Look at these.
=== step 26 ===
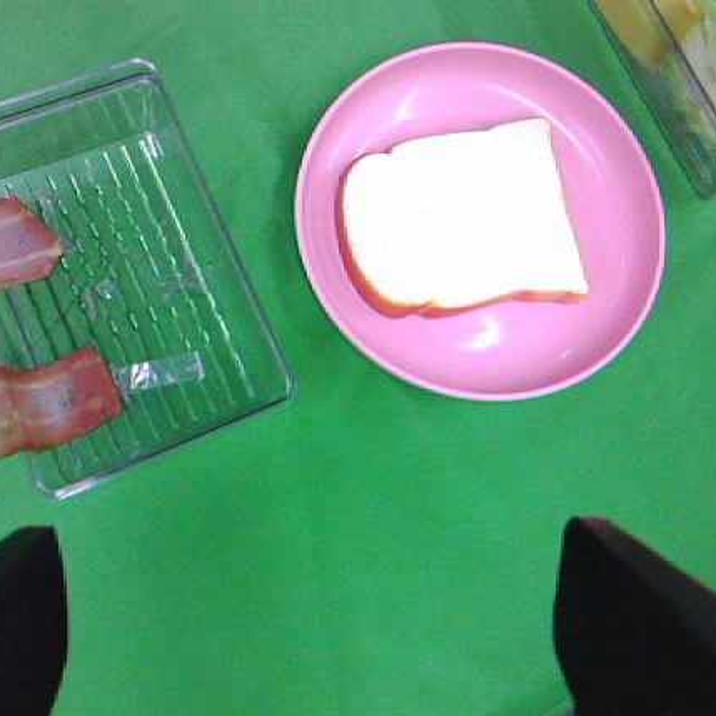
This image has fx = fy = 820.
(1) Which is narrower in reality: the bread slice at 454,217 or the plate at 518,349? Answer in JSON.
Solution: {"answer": "bread slice"}
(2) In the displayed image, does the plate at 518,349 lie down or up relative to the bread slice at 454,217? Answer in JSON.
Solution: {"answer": "down"}
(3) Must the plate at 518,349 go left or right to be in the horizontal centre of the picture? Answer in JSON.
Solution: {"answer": "left"}
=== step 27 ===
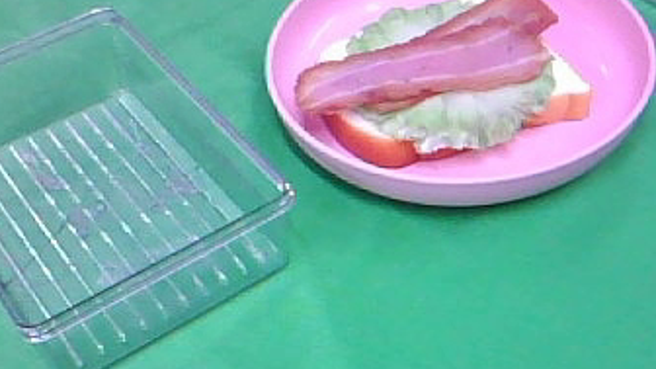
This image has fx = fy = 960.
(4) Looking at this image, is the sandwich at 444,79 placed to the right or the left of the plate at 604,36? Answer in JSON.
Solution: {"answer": "left"}
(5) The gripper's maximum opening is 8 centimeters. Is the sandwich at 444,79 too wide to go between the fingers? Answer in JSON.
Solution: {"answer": true}
